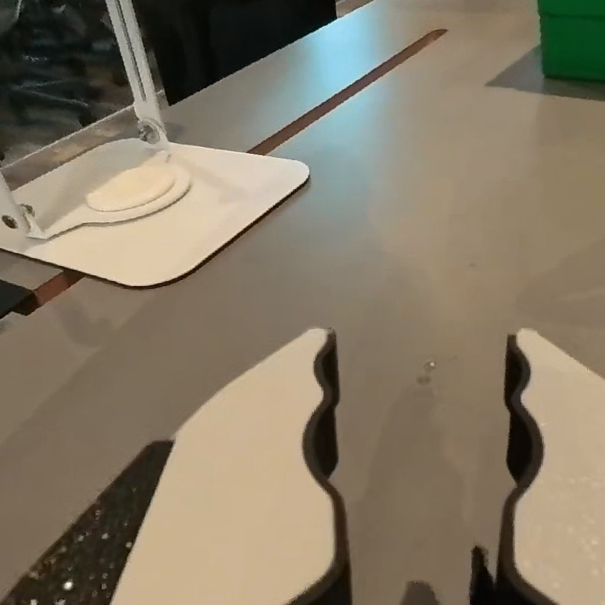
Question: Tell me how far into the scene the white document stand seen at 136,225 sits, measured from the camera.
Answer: about 43.8 centimeters

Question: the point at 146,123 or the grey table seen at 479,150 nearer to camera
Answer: the grey table seen at 479,150

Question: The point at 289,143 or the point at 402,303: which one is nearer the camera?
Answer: the point at 402,303

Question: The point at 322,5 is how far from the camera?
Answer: about 139.7 centimeters

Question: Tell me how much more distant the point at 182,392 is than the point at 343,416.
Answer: about 3.8 centimeters

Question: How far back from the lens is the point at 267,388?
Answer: about 10.8 centimeters

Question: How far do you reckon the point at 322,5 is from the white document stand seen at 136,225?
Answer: about 114.3 centimeters

